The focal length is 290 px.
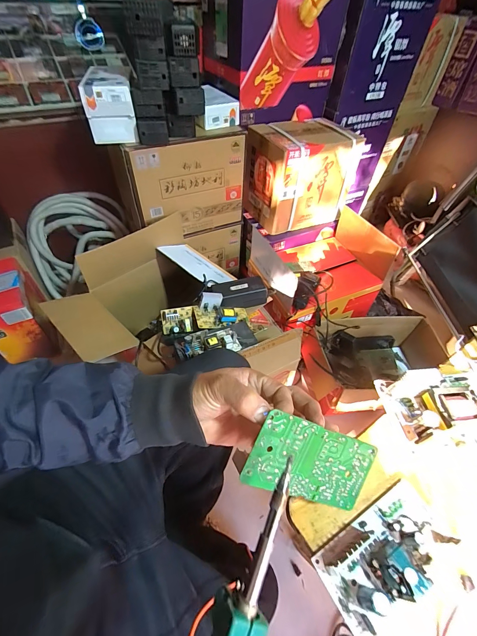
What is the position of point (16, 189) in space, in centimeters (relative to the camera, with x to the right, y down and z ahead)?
(-81.0, -46.6, 106.6)

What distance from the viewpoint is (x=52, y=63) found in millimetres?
993

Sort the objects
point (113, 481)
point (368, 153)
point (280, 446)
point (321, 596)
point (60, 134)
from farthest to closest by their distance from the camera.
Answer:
point (368, 153) → point (60, 134) → point (321, 596) → point (113, 481) → point (280, 446)

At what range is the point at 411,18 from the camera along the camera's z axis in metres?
0.903

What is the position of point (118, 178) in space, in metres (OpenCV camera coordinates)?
(-0.488, -0.570, 1.193)

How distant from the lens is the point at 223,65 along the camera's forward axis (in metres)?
0.889

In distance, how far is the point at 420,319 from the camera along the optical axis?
3.289 ft

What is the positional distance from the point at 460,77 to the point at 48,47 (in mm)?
1565

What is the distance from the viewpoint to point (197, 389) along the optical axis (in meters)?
0.291

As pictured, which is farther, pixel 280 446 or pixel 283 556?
pixel 283 556

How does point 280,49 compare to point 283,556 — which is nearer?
point 283,556

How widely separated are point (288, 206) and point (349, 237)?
0.853 feet

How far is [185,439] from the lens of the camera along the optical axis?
1.033ft

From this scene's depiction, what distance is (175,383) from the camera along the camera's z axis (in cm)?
31.3

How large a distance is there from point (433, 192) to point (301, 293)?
33.52 inches

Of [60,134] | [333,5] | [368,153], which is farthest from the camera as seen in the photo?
[368,153]

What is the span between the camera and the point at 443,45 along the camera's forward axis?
1135mm

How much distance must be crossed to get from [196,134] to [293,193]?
350 millimetres

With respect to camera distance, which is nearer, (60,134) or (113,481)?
(113,481)

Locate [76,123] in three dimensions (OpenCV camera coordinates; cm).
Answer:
(-56.2, -67.6, 101.6)

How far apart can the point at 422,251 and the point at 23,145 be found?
1.475 metres

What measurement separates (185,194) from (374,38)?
75.8 centimetres

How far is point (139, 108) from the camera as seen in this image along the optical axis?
759 millimetres
